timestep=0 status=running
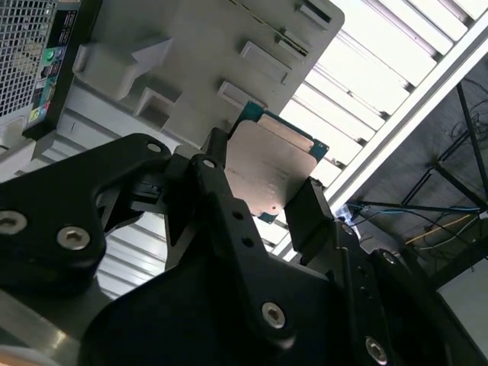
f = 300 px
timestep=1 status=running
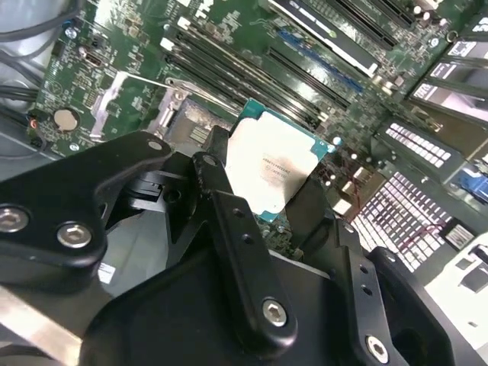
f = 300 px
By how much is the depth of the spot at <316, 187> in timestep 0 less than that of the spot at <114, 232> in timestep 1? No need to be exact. 119 millimeters.
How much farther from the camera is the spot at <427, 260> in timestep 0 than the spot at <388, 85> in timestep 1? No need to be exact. 1351 millimeters.
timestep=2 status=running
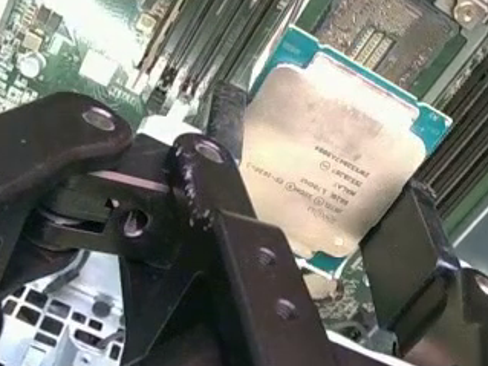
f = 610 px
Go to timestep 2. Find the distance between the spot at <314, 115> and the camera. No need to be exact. 137 millimeters.
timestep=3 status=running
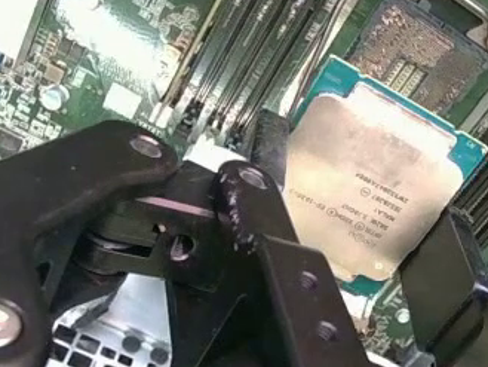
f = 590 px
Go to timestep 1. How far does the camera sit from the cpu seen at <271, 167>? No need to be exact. 146 millimeters.
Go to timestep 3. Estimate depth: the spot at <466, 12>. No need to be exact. 226 millimeters.
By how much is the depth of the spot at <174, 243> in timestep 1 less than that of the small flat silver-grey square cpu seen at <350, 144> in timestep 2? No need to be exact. 38 millimeters.
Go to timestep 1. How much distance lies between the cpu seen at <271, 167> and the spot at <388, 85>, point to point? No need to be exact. 132 millimeters.
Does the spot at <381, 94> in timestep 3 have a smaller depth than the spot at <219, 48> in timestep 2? Yes.
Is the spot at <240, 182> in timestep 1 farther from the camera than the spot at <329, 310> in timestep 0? Yes.
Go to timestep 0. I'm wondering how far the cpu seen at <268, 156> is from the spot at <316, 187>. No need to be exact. 27 millimeters.
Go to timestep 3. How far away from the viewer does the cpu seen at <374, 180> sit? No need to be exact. 140 millimeters.
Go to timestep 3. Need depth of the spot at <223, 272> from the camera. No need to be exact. 99 millimeters.
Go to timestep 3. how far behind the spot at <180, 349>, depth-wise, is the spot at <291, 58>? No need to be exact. 140 millimeters.
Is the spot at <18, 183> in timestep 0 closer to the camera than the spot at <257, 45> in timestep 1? Yes.
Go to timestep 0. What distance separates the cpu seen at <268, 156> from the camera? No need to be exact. 140 millimeters.
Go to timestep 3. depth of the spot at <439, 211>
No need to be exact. 142 millimeters.
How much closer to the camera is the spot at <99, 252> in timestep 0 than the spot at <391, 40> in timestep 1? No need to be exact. 191 millimeters.
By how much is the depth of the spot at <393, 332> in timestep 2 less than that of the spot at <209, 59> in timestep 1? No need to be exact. 134 millimeters.
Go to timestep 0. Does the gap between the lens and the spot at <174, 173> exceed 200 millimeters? No.
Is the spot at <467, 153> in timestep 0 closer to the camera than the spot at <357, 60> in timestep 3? No.
